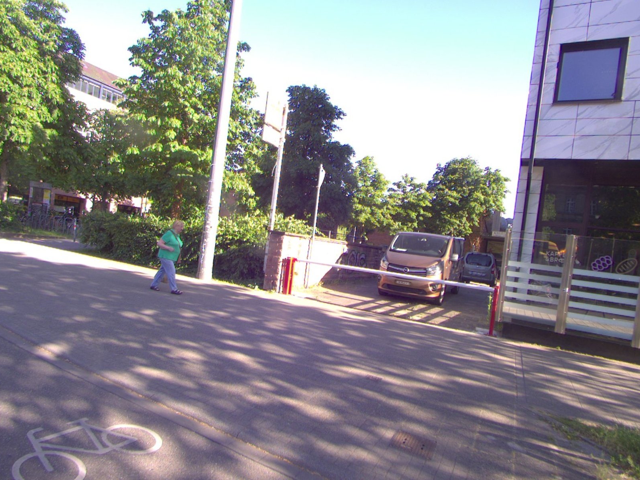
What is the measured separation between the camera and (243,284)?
11241 mm

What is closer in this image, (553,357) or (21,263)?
(553,357)

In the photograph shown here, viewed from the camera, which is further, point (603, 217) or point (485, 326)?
point (603, 217)

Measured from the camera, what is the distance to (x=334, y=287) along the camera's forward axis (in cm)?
1243

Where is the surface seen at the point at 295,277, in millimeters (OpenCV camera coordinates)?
(-705, 1019, 10998)

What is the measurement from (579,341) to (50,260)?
13.7 m

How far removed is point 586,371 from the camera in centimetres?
610

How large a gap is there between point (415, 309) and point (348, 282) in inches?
152

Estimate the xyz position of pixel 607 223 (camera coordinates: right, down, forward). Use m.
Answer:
(10.06, -0.57, 14.11)

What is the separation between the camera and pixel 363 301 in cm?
1061

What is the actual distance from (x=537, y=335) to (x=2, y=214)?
70.1 ft

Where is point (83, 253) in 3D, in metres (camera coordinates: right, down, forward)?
(-8.84, 0.46, 14.49)

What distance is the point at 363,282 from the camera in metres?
14.4

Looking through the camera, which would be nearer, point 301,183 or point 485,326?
point 485,326

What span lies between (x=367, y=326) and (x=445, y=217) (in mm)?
28701

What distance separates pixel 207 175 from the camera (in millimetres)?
13602

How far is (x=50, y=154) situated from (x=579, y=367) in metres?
23.0

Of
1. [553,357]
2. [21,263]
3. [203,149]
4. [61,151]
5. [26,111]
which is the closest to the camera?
[553,357]

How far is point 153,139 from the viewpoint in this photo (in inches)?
576

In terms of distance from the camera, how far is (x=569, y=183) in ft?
39.0

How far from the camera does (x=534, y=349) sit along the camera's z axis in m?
7.39

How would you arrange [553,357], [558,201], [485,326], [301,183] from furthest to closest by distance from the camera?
[301,183] > [558,201] > [485,326] > [553,357]

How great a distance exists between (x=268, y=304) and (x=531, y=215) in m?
8.34
